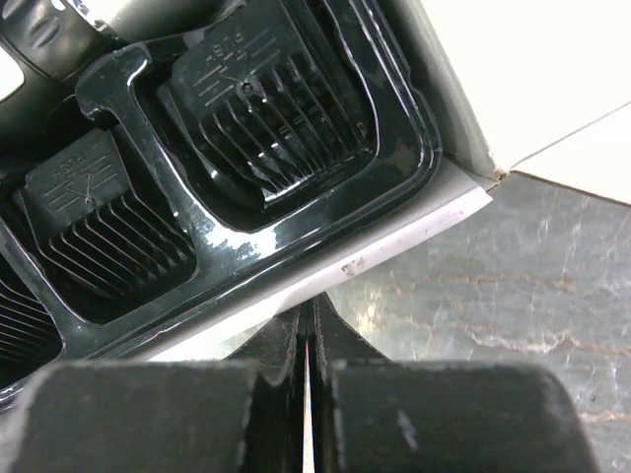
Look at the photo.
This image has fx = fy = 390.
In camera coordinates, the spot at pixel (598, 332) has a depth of 6 inches.
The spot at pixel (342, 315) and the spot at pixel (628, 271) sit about 5 inches from each other.
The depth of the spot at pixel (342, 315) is 7 inches.
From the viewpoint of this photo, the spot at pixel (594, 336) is 6 inches away.
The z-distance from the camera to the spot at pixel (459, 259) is 6 inches.
